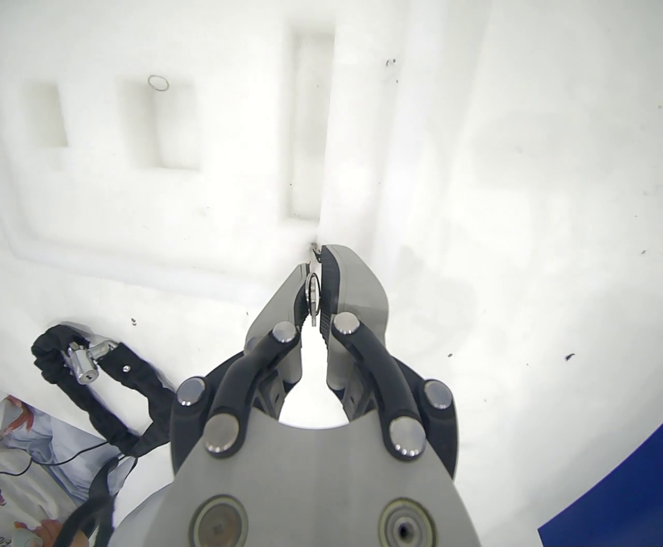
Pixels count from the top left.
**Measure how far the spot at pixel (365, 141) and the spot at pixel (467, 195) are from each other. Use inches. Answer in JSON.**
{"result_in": 3.0}

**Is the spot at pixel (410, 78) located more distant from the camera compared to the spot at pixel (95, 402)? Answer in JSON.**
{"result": false}

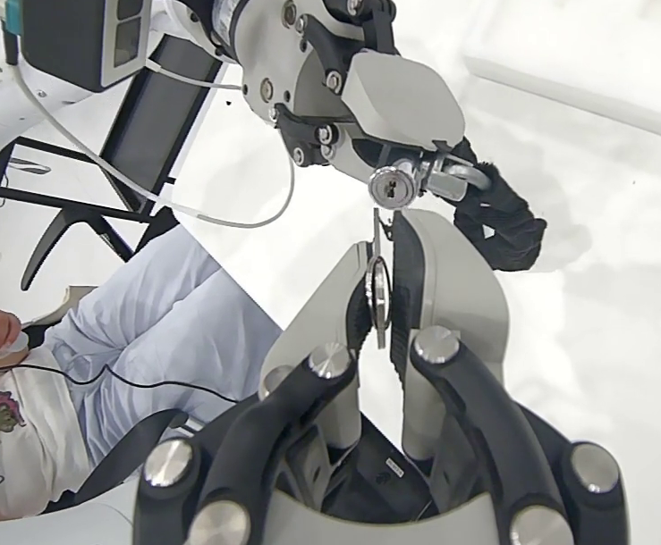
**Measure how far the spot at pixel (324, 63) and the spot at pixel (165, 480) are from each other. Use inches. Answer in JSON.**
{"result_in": 6.4}

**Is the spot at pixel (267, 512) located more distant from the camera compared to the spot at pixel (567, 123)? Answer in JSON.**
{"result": false}

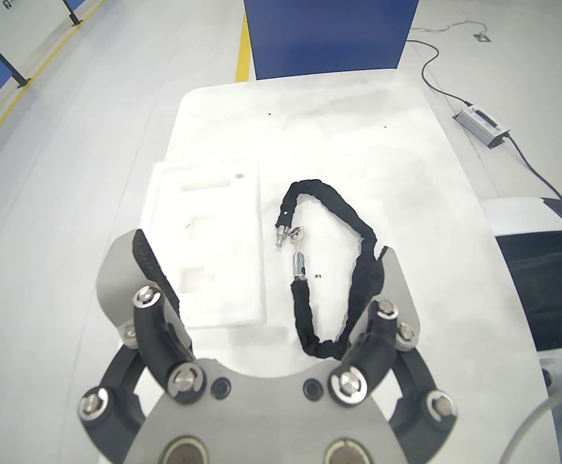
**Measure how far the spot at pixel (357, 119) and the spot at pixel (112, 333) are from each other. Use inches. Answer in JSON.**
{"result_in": 47.6}

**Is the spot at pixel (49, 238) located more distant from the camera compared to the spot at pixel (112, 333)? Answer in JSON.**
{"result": true}

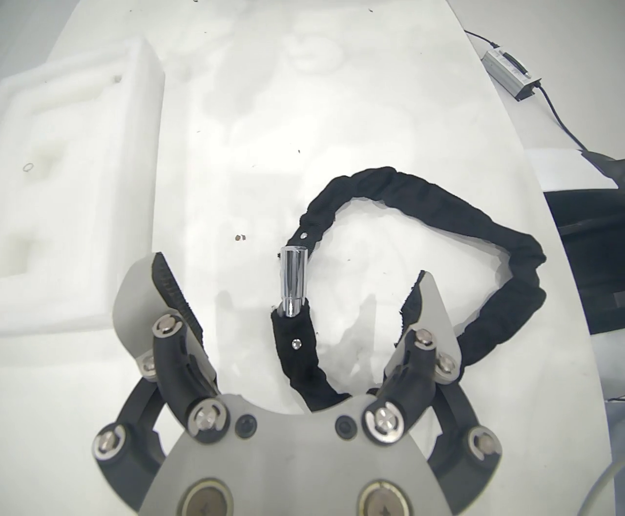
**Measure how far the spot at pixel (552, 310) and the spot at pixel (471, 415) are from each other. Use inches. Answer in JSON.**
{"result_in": 7.4}

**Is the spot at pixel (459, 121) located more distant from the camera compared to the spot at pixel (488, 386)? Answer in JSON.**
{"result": true}

